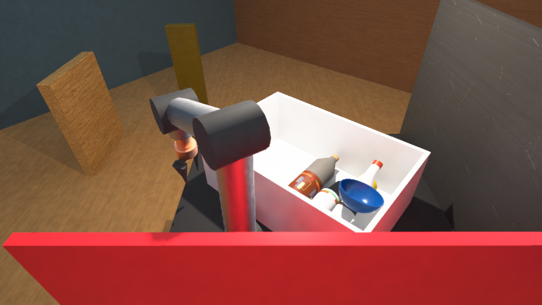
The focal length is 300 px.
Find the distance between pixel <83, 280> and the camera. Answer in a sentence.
In this image, the depth of pixel <83, 280> is roughly 43.2 cm.

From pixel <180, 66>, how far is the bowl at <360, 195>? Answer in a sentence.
The real-world distance between pixel <180, 66> and the bowl at <360, 195> is approximately 192.2 cm.

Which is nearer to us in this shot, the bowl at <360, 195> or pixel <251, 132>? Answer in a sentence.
Of the bowl at <360, 195> and pixel <251, 132>, the one in front from the camera's view is pixel <251, 132>.

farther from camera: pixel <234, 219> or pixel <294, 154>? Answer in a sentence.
Of pixel <234, 219> and pixel <294, 154>, the one with the larger depth is pixel <294, 154>.

